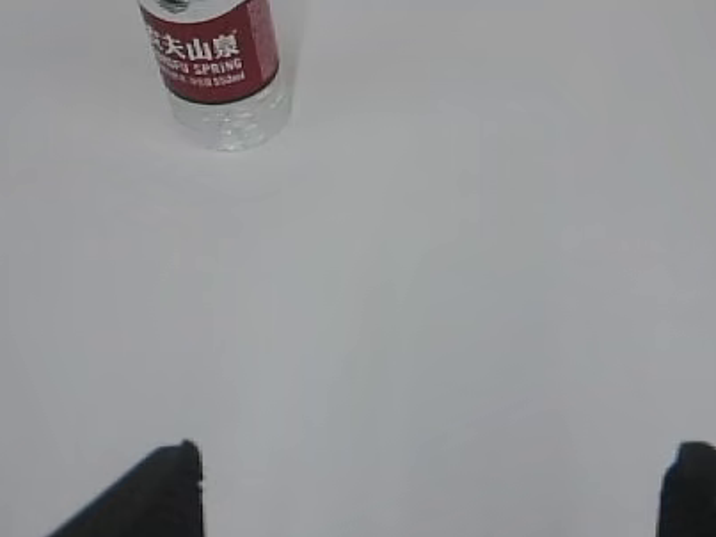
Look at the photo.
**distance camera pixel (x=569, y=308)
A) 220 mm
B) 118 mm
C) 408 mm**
C

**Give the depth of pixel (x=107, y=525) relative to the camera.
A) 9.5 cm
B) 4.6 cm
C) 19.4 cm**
A

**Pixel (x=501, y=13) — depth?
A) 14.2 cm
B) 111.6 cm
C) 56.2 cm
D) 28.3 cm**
C

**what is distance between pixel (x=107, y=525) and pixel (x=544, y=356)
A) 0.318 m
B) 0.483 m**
A

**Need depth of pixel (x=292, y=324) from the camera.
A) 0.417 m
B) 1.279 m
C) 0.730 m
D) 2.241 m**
A

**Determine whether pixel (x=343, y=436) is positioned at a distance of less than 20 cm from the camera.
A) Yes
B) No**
B

